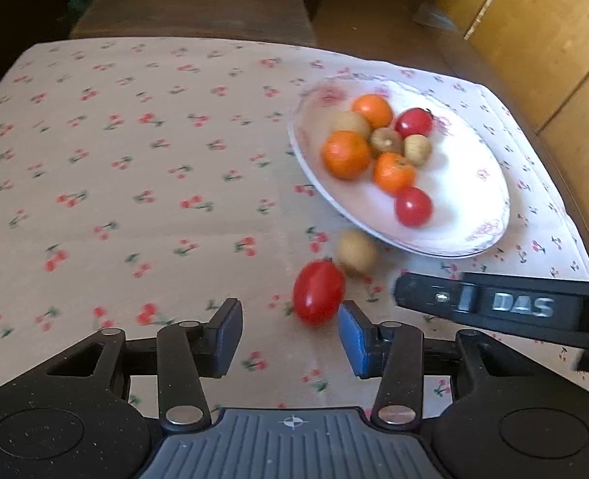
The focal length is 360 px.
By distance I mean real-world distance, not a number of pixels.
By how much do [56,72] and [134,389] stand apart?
28.1cm

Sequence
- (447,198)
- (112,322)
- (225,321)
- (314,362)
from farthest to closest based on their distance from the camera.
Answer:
(447,198) > (314,362) > (112,322) > (225,321)

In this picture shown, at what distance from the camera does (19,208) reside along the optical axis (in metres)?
0.178

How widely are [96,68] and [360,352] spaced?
31.8 centimetres

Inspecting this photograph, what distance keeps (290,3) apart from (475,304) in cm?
44.4

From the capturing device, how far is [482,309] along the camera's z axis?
0.136 m

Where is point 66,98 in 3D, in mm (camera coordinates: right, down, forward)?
(-188, -115, 237)

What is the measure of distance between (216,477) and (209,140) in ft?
0.783

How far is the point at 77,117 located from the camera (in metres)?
0.229

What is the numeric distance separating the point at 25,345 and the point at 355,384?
7.11 inches

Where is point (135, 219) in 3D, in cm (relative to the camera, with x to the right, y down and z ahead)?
(-9.5, -1.1, 20.2)

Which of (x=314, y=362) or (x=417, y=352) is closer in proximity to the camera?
(x=417, y=352)

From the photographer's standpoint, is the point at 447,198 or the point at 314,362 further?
the point at 447,198

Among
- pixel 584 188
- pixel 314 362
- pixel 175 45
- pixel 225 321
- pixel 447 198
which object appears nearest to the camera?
pixel 225 321

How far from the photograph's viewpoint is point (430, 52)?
1020 mm

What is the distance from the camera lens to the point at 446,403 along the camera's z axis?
0.633ft

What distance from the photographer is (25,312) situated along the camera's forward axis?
0.497ft

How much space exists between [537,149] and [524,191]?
557 millimetres

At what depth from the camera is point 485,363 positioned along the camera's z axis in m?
0.083

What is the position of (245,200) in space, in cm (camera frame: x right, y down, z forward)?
(-3.2, -2.5, 23.2)

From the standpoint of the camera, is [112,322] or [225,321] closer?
[225,321]

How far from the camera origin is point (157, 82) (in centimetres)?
27.3

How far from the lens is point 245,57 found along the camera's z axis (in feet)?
1.039
